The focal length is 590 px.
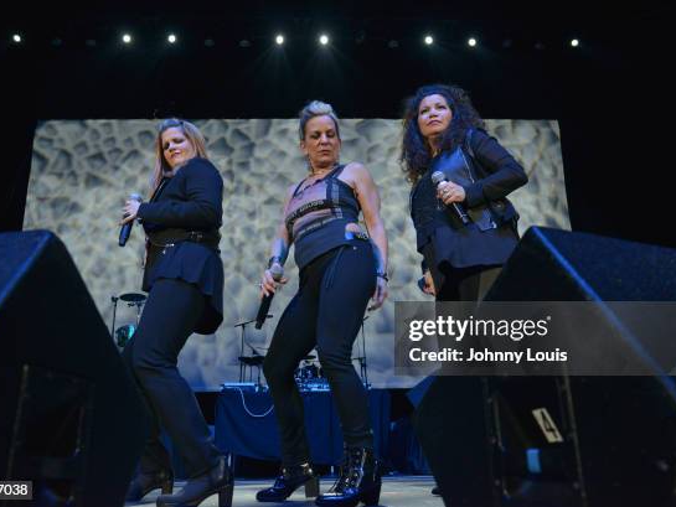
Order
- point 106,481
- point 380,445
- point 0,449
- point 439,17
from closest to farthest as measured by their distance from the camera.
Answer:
point 0,449 → point 106,481 → point 380,445 → point 439,17

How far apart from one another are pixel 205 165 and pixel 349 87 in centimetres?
475

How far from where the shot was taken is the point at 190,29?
5.76 meters

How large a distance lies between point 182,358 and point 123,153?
7.98 feet

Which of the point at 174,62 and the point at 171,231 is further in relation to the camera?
the point at 174,62

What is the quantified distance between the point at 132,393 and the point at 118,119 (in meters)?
6.28

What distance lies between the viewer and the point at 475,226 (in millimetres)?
1789

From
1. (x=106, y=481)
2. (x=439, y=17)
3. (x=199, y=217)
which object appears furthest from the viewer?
(x=439, y=17)

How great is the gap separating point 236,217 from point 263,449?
2779 millimetres

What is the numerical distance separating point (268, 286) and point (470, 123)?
2.98ft

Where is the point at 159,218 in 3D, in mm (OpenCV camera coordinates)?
(-528, -103, 1722)

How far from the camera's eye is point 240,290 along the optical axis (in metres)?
6.26

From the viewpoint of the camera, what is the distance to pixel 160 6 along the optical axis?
218 inches

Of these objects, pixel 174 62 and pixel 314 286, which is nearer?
pixel 314 286

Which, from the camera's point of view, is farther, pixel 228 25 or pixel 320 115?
pixel 228 25

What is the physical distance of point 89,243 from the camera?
6.29 m

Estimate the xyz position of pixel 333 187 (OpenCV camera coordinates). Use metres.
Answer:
(-0.02, -0.22, 2.01)

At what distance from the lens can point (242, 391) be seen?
4.62 meters

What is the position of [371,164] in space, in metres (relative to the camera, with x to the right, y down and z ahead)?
(0.38, -1.00, 6.61)

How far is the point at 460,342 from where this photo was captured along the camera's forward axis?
1.15m

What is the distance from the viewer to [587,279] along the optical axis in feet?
2.44

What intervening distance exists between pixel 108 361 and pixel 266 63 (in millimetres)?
5678

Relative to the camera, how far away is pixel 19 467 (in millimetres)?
734
